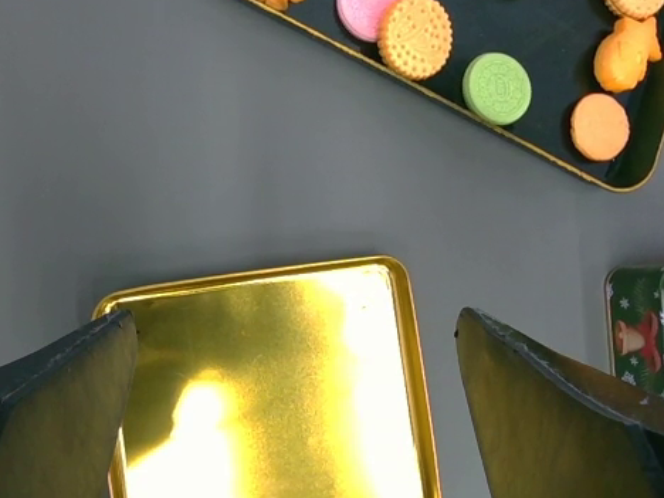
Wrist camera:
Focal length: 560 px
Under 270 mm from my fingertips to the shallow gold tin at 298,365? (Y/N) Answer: Y
